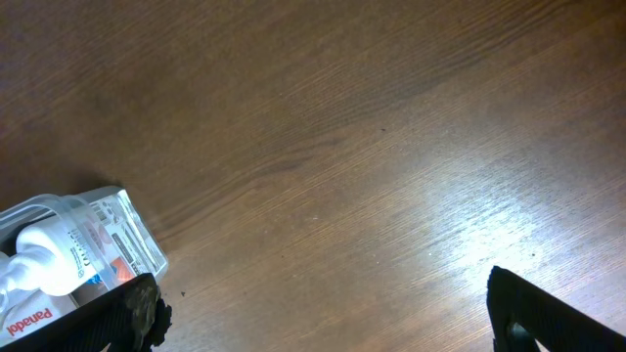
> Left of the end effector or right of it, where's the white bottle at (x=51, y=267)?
left
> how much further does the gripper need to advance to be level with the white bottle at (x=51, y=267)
0.119 m
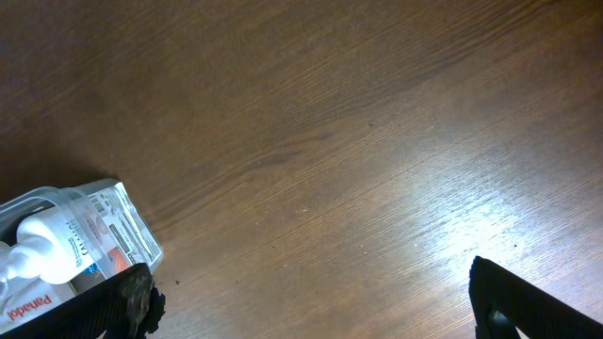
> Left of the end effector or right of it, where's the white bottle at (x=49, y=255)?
left
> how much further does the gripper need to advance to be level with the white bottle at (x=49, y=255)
0.119 m
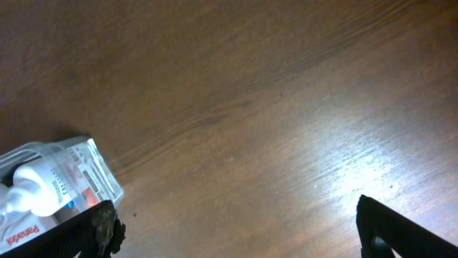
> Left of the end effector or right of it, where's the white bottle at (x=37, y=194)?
left
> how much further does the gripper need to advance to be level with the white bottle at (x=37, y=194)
0.119 m
